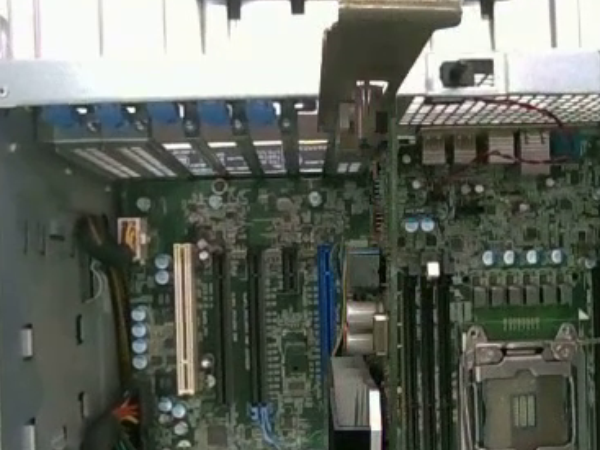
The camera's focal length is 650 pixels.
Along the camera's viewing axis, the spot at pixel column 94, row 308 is 34.3 cm out.
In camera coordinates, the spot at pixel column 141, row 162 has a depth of 33.1 cm.
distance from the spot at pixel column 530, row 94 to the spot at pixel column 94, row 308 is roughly 23.9 cm
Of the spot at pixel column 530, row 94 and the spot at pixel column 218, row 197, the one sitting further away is the spot at pixel column 218, row 197.
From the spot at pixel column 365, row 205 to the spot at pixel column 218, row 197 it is 8.7 cm.
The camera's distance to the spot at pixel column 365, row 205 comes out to 38.5 cm.
